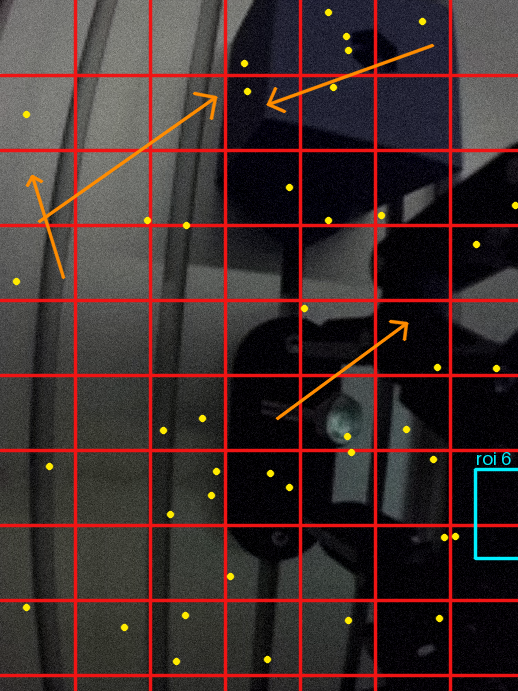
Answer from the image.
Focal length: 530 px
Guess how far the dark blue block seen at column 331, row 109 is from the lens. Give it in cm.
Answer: 15.5 centimeters
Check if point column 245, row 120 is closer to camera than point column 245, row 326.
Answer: Yes
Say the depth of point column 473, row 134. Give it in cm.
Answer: 24.8 centimeters
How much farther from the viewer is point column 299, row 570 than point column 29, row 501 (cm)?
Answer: 3.3 centimeters
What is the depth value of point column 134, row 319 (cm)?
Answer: 20.6 centimeters
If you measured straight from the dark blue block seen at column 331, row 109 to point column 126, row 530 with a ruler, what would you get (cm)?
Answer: 17.7 centimeters
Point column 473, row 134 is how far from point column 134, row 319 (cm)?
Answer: 19.7 centimeters
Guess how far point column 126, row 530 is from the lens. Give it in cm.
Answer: 20.5 centimeters
